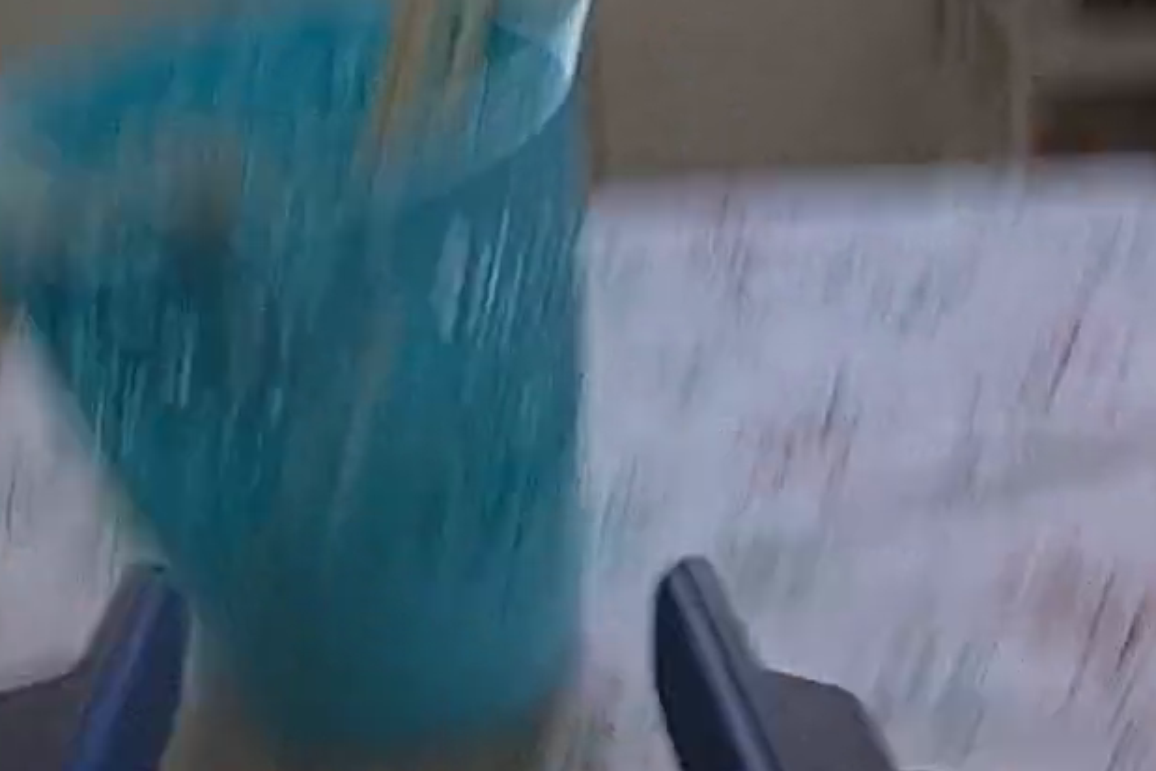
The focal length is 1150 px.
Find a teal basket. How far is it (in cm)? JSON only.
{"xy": [310, 344], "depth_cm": 19.7}
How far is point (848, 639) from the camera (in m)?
0.268
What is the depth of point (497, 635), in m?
0.256
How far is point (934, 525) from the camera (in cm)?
29.1
